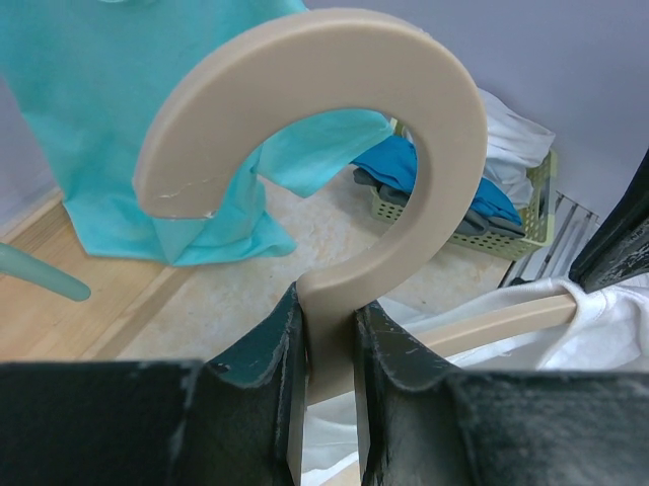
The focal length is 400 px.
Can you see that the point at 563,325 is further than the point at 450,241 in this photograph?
No

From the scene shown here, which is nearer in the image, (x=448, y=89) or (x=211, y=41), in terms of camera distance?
(x=448, y=89)

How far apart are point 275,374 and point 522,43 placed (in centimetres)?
70.1

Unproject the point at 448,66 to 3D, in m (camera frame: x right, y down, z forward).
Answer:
(0.026, -0.038, 0.084)

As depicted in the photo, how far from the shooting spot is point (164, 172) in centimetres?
8.4

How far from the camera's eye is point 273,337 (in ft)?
0.309

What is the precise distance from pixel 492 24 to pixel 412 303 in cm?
45.3

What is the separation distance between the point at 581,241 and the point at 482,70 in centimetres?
35.8

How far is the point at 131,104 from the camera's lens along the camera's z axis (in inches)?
18.13

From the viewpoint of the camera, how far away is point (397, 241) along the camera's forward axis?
0.116m

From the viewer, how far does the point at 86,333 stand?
1.871 feet

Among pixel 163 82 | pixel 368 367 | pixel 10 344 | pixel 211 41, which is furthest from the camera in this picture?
pixel 10 344

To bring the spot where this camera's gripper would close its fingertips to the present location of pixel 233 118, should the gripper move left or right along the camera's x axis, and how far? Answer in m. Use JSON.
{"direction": "left", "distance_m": 0.020}

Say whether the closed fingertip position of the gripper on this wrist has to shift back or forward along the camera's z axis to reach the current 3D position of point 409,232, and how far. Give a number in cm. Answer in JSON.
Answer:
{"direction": "back", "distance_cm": 3.5}

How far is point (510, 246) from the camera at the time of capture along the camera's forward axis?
0.648 metres

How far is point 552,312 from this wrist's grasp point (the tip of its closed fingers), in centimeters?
10.0

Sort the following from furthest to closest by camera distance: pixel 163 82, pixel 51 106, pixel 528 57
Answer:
pixel 528 57 > pixel 51 106 > pixel 163 82

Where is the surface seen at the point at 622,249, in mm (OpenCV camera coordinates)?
(126, 3, 168)

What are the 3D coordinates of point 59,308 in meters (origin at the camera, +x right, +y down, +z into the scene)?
(-0.403, 0.096, 0.583)

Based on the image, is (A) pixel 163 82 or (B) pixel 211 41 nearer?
(B) pixel 211 41

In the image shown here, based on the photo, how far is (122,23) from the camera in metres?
0.360

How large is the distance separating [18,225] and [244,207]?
36.5 centimetres

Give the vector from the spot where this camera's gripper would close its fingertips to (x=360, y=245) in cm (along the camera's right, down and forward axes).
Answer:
(5.1, -1.6, 52.8)

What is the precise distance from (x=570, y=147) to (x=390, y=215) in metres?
0.342

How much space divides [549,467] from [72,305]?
2.267 feet

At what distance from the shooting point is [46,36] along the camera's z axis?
16.29 inches

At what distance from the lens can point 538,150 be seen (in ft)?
2.228
